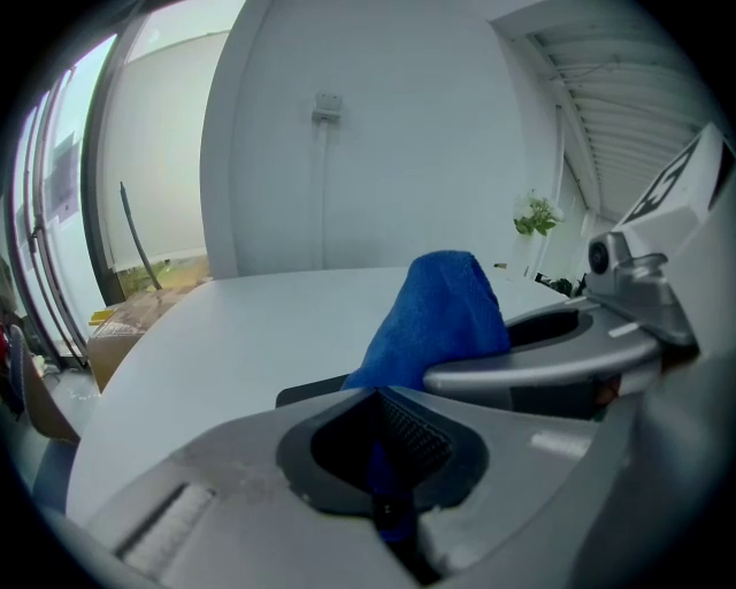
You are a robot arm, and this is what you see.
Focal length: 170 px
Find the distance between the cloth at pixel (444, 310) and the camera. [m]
I'd estimate 0.086 m.

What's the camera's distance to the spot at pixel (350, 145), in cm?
I'd estimate 44.4 cm.

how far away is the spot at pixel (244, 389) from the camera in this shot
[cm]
Approximately 13.4 cm.

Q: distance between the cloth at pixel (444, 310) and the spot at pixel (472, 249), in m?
About 0.923 m apart.

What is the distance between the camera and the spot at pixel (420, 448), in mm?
Close to 61 mm.

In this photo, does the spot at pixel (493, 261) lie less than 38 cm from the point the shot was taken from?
No

